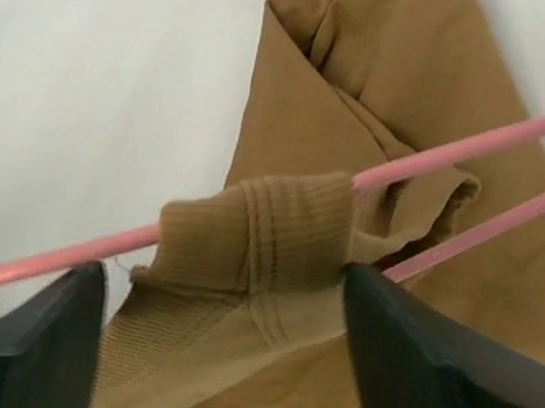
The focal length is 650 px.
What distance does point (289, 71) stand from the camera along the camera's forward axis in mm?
367

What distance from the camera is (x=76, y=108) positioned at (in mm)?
492

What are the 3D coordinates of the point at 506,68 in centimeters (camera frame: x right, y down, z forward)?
(11.6, -6.8, 32.5)

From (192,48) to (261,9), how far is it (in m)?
0.06

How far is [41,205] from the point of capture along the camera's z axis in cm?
49.3

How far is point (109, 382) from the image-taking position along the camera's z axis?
15.6cm

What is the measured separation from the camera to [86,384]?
13.0 centimetres

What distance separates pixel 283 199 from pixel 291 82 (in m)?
0.24

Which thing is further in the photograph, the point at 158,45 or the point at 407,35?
the point at 158,45

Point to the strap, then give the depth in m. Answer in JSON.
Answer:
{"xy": [255, 240], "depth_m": 0.138}

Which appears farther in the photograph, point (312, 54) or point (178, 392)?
point (312, 54)

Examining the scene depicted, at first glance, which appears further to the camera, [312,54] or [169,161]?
[169,161]

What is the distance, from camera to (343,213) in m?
0.14

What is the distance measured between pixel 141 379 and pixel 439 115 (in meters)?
0.22

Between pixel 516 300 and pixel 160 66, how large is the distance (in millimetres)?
286

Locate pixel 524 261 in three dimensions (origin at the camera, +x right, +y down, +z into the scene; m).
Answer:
(0.115, 0.026, 0.303)

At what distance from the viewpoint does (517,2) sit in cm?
34.4

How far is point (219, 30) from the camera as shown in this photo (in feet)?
1.43
